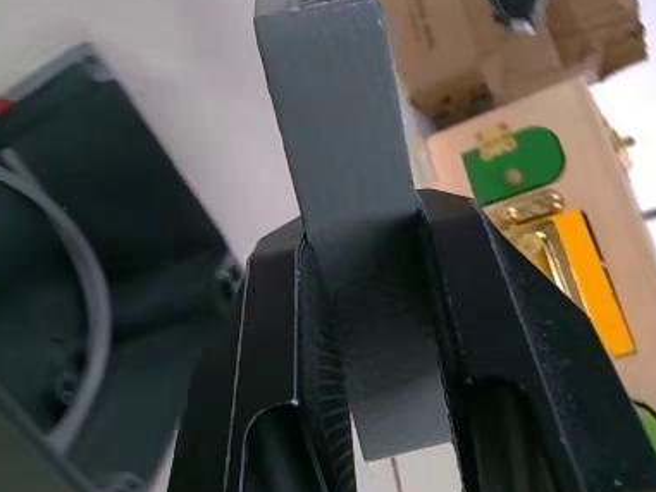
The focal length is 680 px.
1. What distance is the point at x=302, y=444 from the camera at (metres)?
0.067 metres
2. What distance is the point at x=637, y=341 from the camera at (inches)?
17.6 inches
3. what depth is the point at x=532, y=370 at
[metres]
0.063 metres
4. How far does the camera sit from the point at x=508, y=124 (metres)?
0.498 metres
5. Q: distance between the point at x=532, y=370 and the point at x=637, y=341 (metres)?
0.427 metres
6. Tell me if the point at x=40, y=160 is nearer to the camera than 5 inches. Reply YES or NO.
NO
